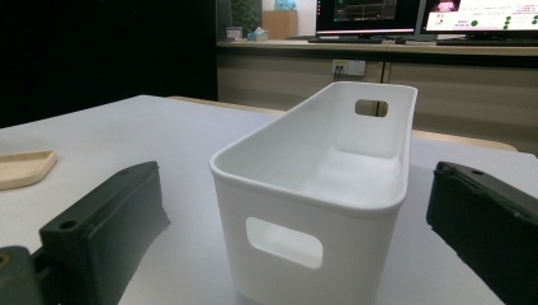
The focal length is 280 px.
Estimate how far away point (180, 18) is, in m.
1.461
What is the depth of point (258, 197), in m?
0.130
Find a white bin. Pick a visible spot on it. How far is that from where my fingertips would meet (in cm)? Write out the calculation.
Where the fingertips would meet: pixel (290, 168), depth: about 11.2 cm
White bin: pixel (311, 176), depth: about 31.8 cm
Ahead = object depth - fingertip depth = 31.8 - 11.2 = 20.6 cm
Right of the fingertips: about 4.1 cm
Down from the fingertips: about 2.1 cm
Distance = sqrt(ahead^2 + right^2 + down^2) = sqrt(20.6^2 + 4.1^2 + 2.1^2) = 21.1 cm
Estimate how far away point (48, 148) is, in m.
0.417
